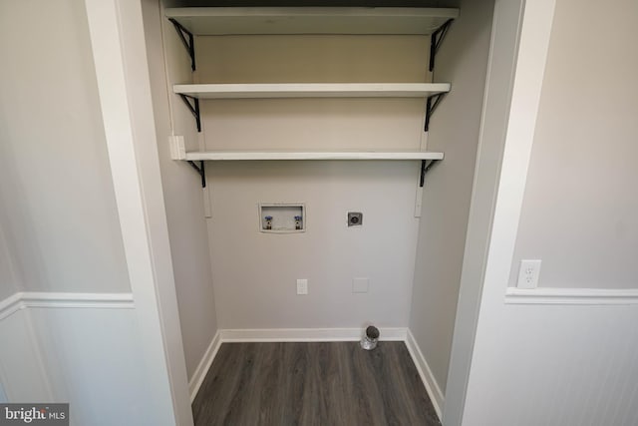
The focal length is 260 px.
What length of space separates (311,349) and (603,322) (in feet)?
5.14

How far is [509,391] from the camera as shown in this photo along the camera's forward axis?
3.67 feet

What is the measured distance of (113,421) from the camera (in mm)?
1180

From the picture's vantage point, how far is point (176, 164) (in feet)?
4.43

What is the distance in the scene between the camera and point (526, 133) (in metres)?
0.84

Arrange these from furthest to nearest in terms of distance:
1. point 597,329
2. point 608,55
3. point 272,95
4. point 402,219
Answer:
point 402,219, point 272,95, point 597,329, point 608,55

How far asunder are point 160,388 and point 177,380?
3.0 inches

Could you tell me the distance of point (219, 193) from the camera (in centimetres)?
170

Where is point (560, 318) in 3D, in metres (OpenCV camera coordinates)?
(0.97, 0.42, 1.03)

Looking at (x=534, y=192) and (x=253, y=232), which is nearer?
(x=534, y=192)

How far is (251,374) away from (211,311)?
0.50 metres

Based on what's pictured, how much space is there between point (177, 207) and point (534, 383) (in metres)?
1.86

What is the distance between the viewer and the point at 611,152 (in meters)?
0.89

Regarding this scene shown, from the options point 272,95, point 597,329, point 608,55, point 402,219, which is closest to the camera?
point 608,55

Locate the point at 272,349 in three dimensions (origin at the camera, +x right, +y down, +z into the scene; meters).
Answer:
(-0.34, 1.00, 1.87)

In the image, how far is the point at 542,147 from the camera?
2.91ft

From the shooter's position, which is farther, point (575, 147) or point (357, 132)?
point (357, 132)

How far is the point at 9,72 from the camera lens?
2.83ft

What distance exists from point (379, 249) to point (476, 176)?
0.90 metres

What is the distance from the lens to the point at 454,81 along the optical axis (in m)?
1.29

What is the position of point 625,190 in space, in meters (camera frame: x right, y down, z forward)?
(1.09, -0.08, 0.91)

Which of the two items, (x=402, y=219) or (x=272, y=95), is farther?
(x=402, y=219)

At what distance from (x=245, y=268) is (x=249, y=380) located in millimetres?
699
